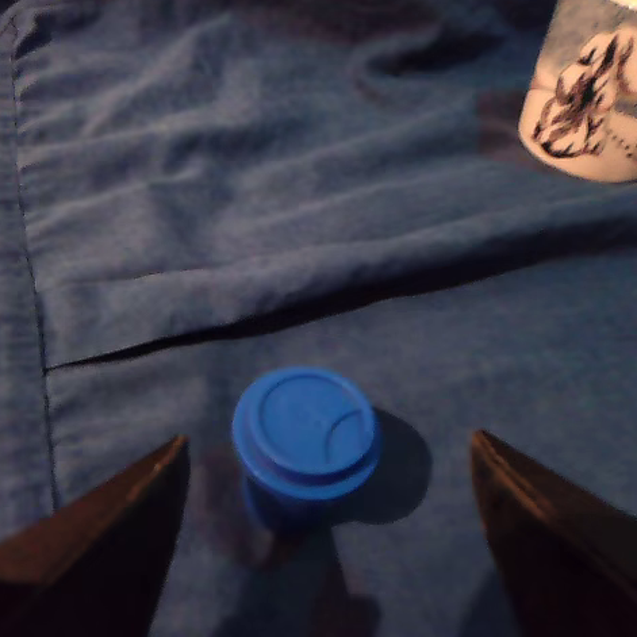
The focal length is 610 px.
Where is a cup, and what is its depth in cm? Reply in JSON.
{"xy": [306, 434], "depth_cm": 14.2}
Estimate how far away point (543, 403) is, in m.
0.202
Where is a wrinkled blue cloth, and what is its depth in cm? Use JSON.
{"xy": [150, 198], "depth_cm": 23.6}
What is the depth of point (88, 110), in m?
0.269
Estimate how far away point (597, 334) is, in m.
0.224
